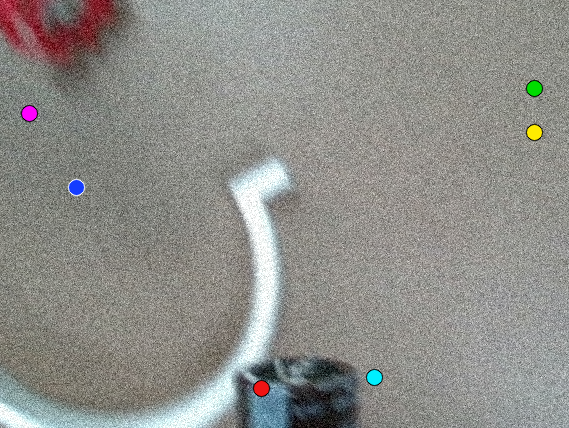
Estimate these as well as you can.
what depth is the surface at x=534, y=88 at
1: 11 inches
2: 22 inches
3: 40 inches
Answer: 1
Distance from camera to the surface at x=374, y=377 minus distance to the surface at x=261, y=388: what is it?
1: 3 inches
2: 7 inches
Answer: 2
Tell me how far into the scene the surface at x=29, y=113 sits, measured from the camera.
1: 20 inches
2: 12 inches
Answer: 2
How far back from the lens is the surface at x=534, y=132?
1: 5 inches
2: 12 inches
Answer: 2
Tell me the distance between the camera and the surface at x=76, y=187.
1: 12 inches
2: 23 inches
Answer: 1
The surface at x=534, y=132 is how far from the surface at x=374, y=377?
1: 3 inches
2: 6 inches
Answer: 2
